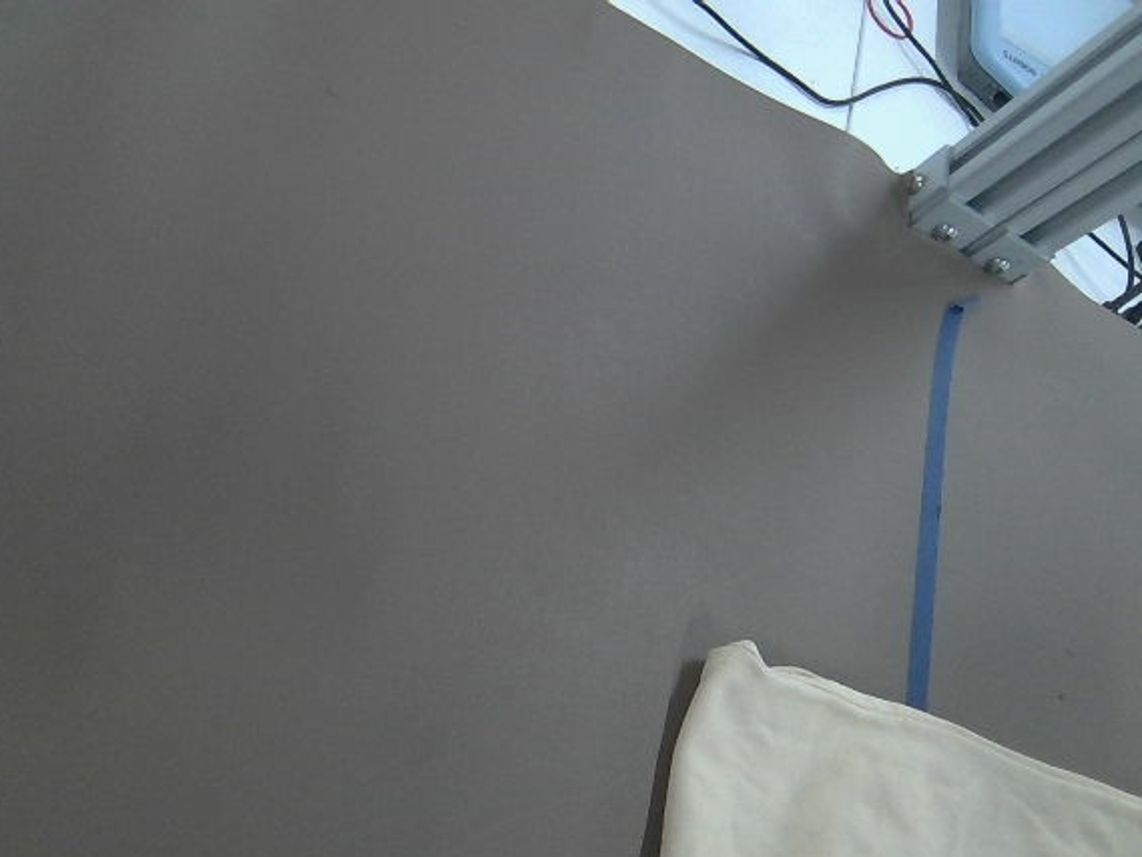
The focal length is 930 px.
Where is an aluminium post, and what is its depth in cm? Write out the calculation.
Position in the image: (1022, 181)
Endpoints: (1012, 98), (1103, 221)
Size in pixels = √((1103 - 1012)² + (221 - 98)²) = 153 px
Real size ≈ 6.6 cm
Depth = focal length · real size / size in pixels = 930 · 6.6 / 153 = 40.1 cm
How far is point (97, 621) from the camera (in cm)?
24.6
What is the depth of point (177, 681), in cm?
24.9
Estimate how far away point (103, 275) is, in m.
0.276
